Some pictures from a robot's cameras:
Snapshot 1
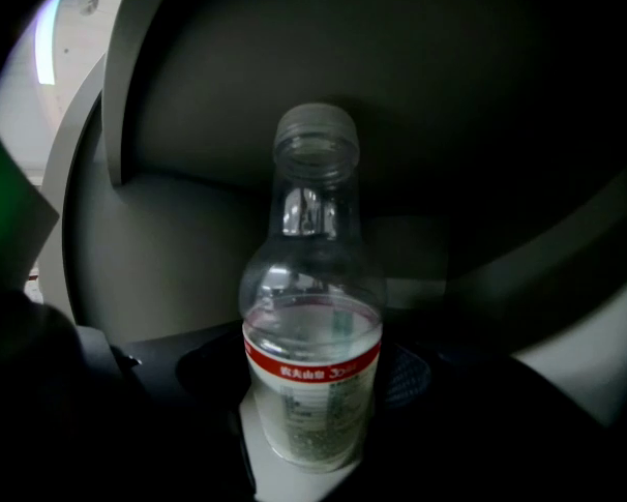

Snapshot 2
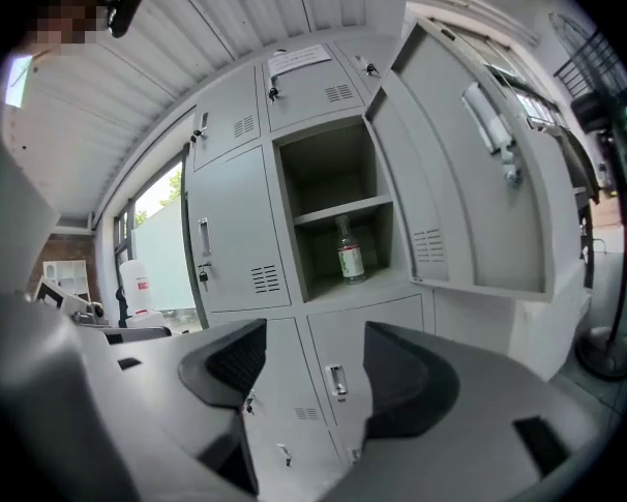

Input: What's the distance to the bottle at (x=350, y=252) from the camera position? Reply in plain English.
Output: Looks like 422 millimeters.
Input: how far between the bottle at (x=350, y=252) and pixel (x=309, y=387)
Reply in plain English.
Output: Somewhere around 390 millimeters.
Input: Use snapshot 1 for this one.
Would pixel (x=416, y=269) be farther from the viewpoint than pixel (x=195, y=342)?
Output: Yep
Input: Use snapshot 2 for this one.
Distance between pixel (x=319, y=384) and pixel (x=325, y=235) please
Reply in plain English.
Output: My estimate is 581 millimeters.
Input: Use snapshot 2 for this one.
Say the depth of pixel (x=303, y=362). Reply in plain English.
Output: I'd say 349 millimeters.
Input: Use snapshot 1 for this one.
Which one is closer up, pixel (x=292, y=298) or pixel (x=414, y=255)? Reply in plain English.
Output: Pixel (x=292, y=298) is the nearer one.
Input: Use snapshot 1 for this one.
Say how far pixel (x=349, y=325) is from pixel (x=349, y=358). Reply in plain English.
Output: Around 14 millimeters, point to point.
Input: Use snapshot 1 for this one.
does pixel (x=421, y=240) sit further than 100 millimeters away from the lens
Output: Yep
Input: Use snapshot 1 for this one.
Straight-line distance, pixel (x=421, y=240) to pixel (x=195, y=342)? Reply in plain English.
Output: Somewhere around 330 millimeters.
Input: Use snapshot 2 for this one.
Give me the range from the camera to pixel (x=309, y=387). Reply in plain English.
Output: 348 millimeters or so.
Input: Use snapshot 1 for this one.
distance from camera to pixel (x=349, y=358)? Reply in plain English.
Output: Roughly 54 millimeters.
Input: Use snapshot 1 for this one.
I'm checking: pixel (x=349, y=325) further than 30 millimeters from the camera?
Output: Yep
